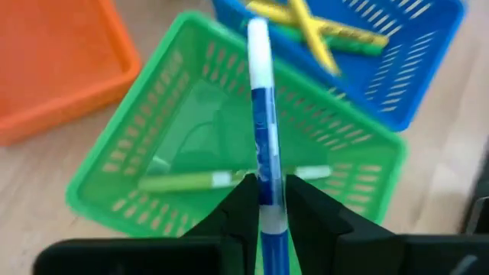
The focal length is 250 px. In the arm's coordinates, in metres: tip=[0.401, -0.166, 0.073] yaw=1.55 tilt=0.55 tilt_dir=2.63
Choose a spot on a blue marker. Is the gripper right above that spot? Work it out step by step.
Blue marker: pixel (263, 137)
Spot straight below the gripper: (269, 183)
Error right in the image ~ -0.007 m
Error up in the image ~ 0.019 m
Image right, in the arm's axes = (cos(yaw), sin(yaw)) = (cos(1.55), sin(1.55)) = (0.021, 1.000)
Image up, in the arm's axes = (-sin(yaw), cos(yaw)) = (-1.000, 0.021)
Move = error right * image right + error up * image up = -0.007 * (0.021, 1.000) + 0.019 * (-1.000, 0.021) = (-0.019, -0.007) m
Goal = tip + move = (0.401, -0.166) + (-0.019, -0.007) = (0.382, -0.173) m
Length of the move = sqrt((-0.019)**2 + (-0.007)**2) = 0.02025 m
Lined up (within 0.02 m)? 0.02025 >= 0.02, so no
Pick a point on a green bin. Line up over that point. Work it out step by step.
Green bin: pixel (123, 156)
Spot straight below the gripper: (269, 183)
Error right in the image ~ -0.068 m
Error up in the image ~ 0.014 m
Image right, in the arm's axes = (cos(yaw), sin(yaw)) = (cos(1.55), sin(1.55)) = (0.021, 1.000)
Image up, in the arm's axes = (-sin(yaw), cos(yaw)) = (-1.000, 0.021)
Move = error right * image right + error up * image up = -0.068 * (0.021, 1.000) + 0.014 * (-1.000, 0.021) = (-0.015, -0.068) m
Goal = tip + move = (0.401, -0.166) + (-0.015, -0.068) = (0.386, -0.234) m
Length of the move = sqrt((-0.015)**2 + (-0.068)**2) = 0.070 m
Lined up to begin with (within 0.02 m)? 0.070 >= 0.02, so no
